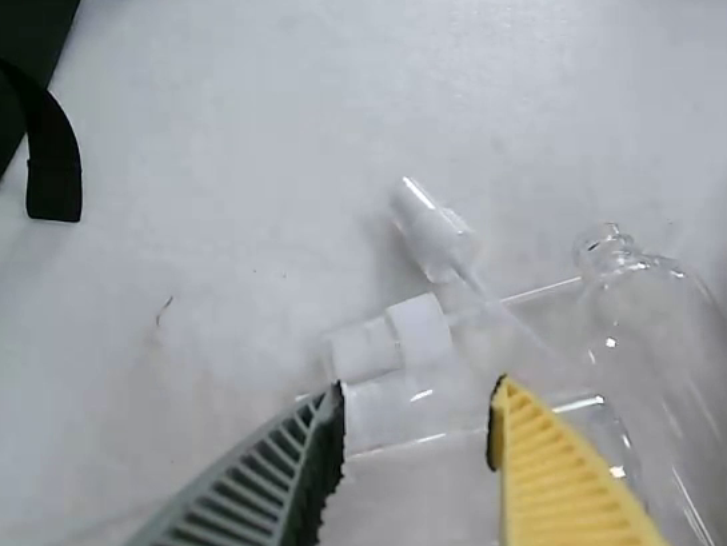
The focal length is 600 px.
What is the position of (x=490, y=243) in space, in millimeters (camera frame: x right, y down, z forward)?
(50, -12, 234)

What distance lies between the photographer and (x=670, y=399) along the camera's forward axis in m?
0.191

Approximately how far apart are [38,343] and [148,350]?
4.4cm

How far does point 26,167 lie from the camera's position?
28.7 centimetres

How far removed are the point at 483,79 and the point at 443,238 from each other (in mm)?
103

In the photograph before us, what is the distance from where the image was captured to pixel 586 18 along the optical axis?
1.010 feet

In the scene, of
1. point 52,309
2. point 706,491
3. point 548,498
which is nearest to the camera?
point 548,498

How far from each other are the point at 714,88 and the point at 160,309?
257 mm

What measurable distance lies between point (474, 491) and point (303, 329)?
0.083 meters

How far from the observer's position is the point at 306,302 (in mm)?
229

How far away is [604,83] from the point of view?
0.915 ft

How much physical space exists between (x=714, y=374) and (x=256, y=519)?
168 millimetres

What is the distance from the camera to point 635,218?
23.3cm

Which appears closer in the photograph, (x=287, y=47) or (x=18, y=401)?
(x=18, y=401)

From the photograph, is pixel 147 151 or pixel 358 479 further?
pixel 147 151

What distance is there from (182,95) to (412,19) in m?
0.126

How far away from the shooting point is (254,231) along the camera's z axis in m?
0.252

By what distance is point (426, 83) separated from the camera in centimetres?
29.2

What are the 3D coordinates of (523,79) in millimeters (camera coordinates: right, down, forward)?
(76, -92, 286)

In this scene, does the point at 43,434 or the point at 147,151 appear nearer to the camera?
the point at 43,434

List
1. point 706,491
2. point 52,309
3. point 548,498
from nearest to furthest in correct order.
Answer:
point 548,498
point 706,491
point 52,309

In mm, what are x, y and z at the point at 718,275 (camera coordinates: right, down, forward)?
(128, 1, 214)

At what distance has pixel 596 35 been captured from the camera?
0.982 ft
